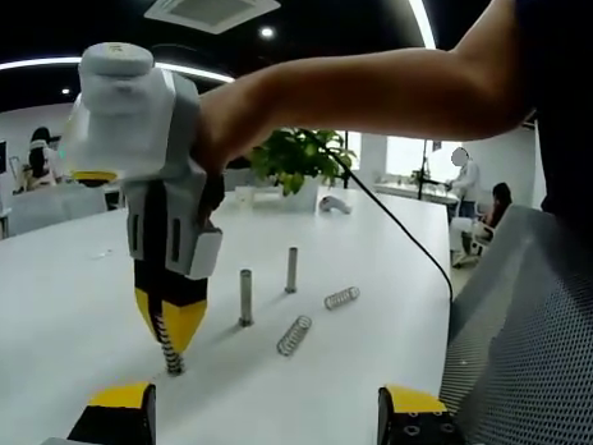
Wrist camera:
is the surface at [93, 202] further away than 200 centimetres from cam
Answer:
No.
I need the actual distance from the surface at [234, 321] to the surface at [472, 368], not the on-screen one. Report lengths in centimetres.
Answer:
25.3
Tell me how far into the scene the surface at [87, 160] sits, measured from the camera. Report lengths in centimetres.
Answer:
9.8
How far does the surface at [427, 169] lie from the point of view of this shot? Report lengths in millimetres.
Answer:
2824
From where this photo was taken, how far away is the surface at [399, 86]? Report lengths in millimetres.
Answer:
176
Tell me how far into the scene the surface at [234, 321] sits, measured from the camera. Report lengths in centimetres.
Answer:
26.5
